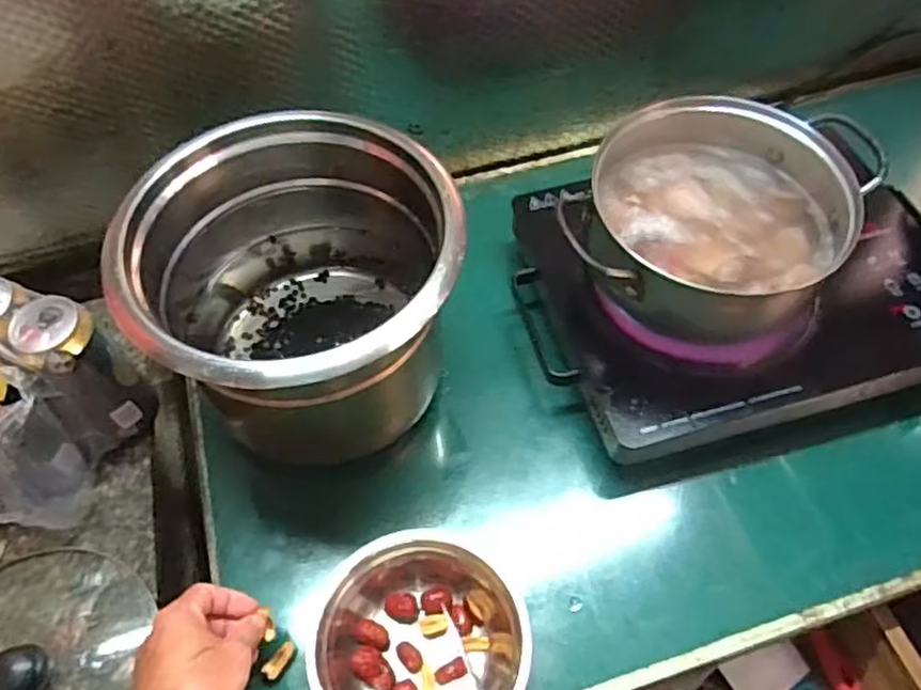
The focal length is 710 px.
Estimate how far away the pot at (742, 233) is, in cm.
65.2
